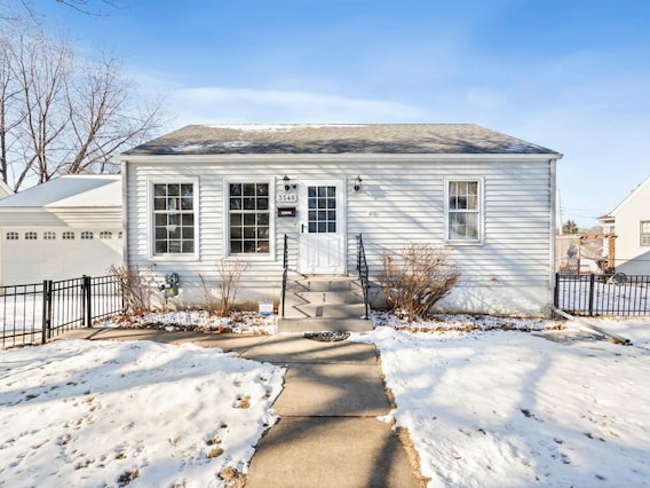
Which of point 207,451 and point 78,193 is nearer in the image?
point 207,451

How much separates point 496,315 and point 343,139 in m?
6.14

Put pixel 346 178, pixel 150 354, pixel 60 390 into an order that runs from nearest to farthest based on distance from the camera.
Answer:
1. pixel 60 390
2. pixel 150 354
3. pixel 346 178

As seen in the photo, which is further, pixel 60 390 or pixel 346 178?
pixel 346 178

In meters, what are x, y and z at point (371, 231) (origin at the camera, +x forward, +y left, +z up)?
(8.14, -1.16, 0.31)

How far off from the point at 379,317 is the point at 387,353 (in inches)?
86.8

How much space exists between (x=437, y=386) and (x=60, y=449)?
3.81 meters

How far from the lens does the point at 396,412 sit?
339cm

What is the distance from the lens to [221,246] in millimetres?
8097

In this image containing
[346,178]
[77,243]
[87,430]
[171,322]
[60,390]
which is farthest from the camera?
[77,243]

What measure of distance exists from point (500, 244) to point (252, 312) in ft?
21.0

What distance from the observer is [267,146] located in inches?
337

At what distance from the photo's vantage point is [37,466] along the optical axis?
96.9 inches

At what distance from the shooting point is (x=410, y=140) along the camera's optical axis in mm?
9078

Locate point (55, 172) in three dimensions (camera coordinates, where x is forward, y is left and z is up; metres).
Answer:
(19.47, 16.40, 4.37)

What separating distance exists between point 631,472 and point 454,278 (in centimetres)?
521

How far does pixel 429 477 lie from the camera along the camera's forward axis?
2448 millimetres

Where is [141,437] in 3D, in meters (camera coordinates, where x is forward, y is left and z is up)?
(2.88, 1.65, -1.73)

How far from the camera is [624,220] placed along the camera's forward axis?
1701 cm

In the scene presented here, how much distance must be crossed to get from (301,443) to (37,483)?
6.38 feet

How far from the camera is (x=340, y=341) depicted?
5665 mm

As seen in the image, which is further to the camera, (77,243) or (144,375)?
(77,243)

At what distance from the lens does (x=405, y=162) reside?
815cm
